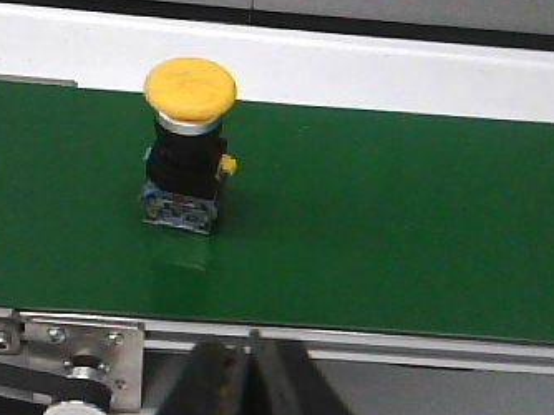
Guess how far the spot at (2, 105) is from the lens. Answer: roughly 41.2 cm
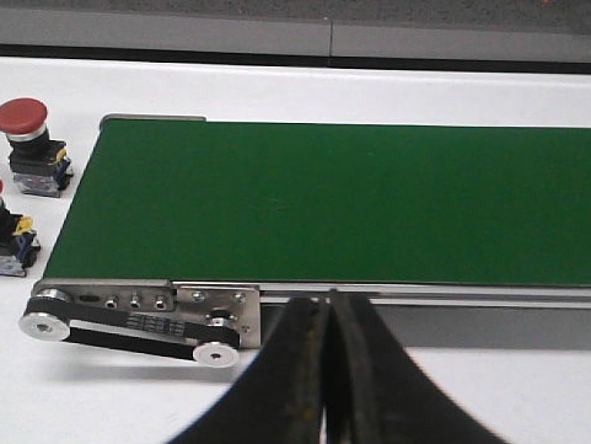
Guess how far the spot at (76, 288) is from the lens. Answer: roughly 35.8 cm
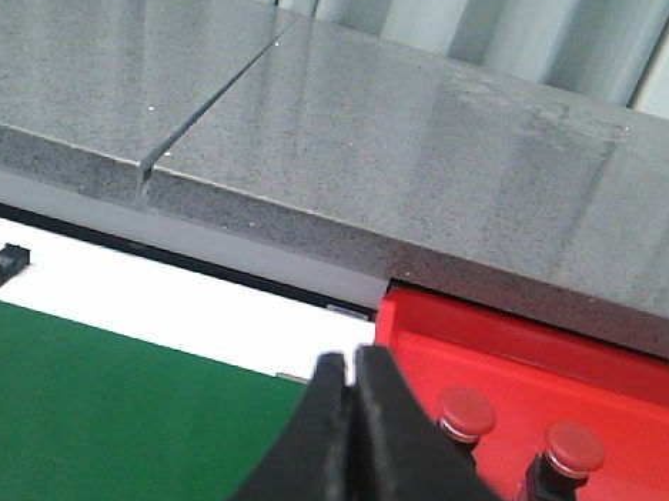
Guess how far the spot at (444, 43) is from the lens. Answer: roughly 109.8 cm
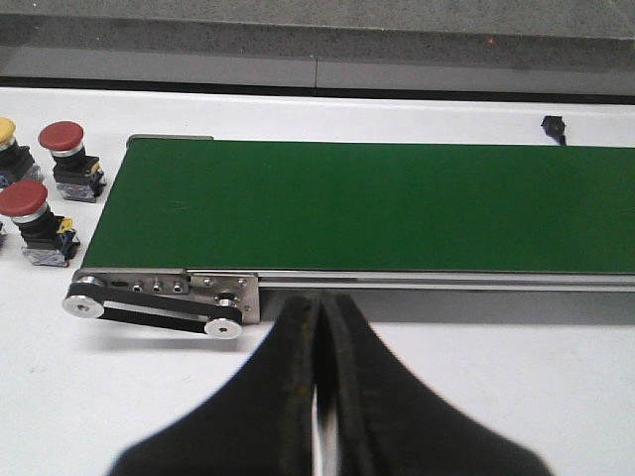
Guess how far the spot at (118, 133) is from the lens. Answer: roughly 55.9 cm
